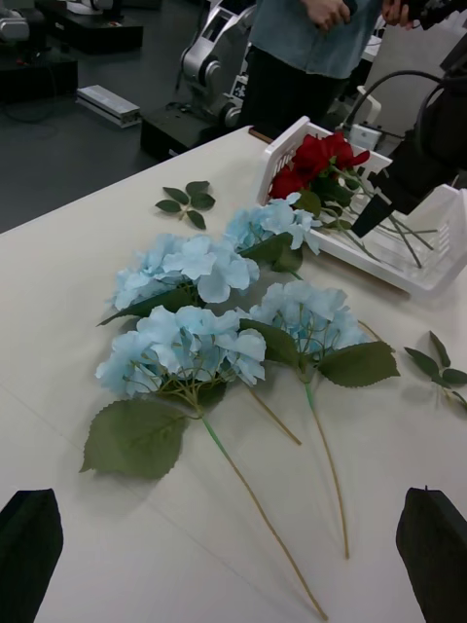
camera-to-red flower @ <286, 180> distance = 26.8 in
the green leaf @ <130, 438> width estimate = 3.5 in
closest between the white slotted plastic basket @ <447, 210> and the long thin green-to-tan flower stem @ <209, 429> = the long thin green-to-tan flower stem
